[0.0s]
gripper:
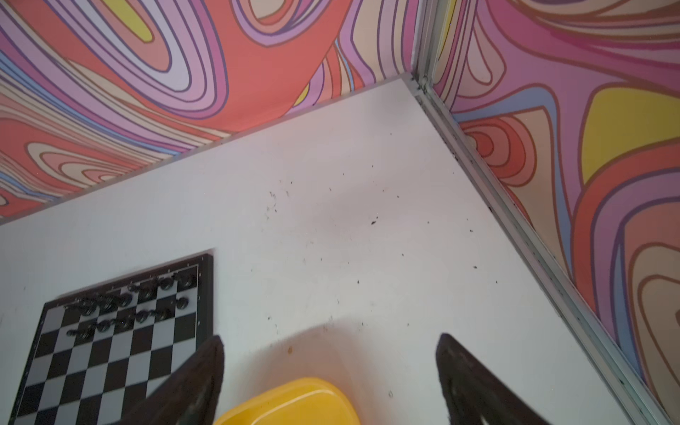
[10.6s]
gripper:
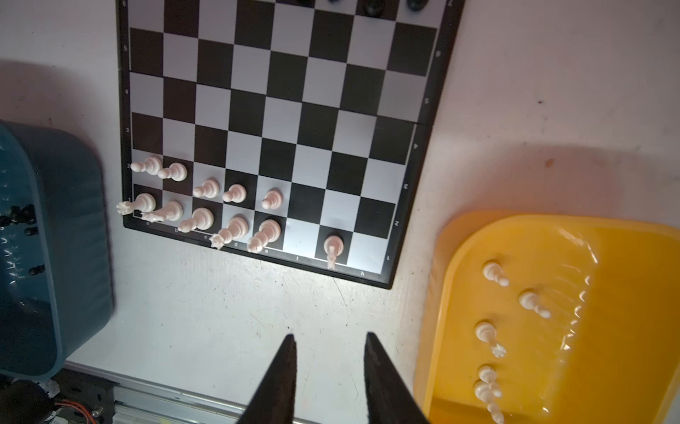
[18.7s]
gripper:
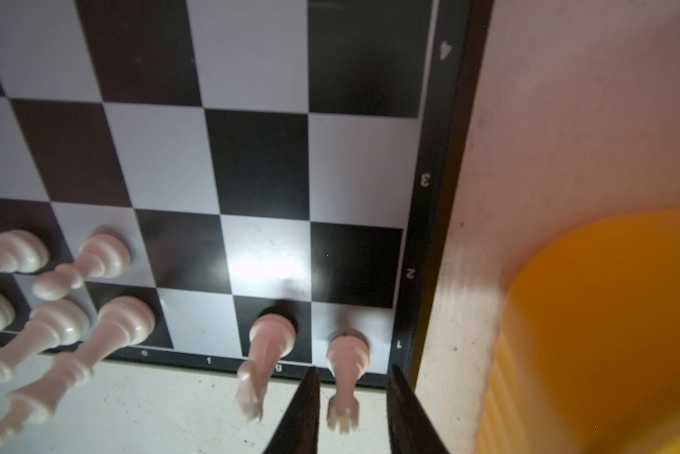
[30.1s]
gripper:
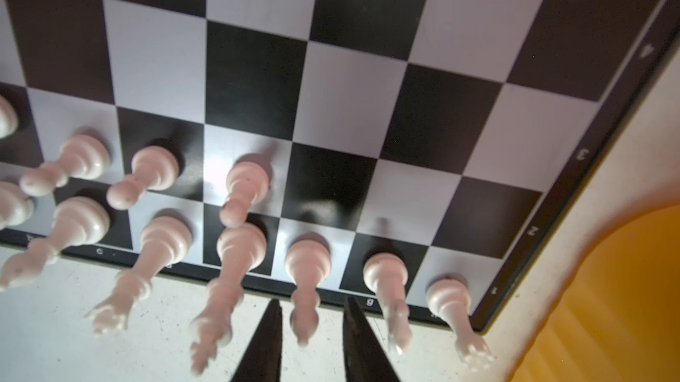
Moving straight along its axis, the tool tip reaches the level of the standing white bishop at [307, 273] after 11 mm.
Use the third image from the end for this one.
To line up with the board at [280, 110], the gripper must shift left.
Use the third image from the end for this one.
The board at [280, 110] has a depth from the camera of 204 mm.
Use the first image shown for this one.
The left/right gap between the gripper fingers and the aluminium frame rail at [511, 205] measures 287 mm right.
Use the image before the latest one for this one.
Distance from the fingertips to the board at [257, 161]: 78 mm.
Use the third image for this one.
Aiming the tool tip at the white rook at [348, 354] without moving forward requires 0 mm right and 3 mm up.
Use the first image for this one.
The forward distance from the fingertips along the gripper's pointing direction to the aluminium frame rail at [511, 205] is 266 mm.
